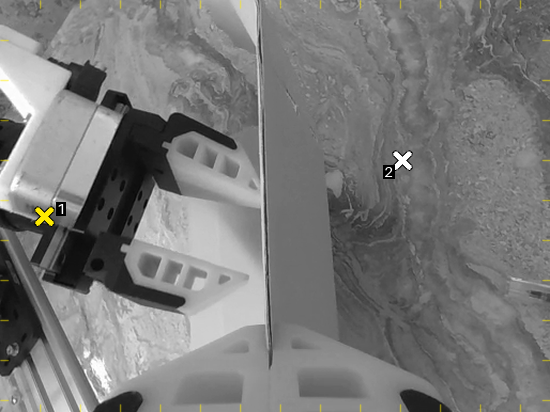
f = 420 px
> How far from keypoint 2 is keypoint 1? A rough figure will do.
228 mm.
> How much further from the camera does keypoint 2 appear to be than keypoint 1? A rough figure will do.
123 mm.
